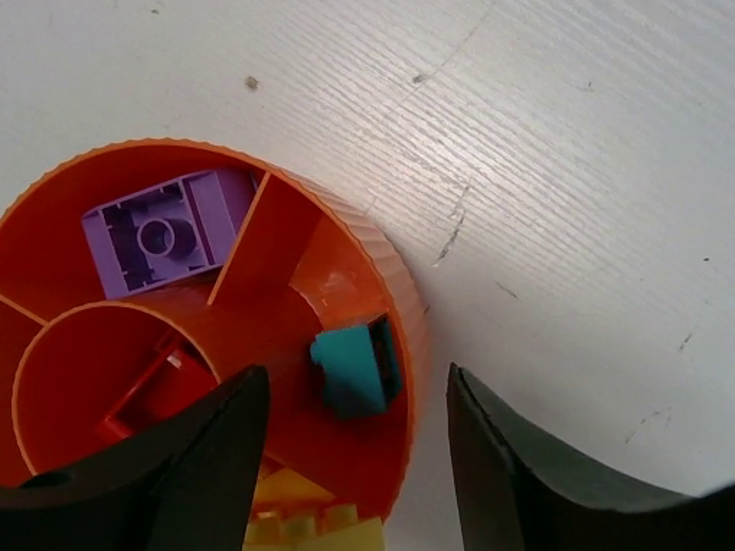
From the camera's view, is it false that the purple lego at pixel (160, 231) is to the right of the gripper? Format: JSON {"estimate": "yes"}
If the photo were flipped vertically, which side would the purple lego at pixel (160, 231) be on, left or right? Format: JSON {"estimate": "left"}
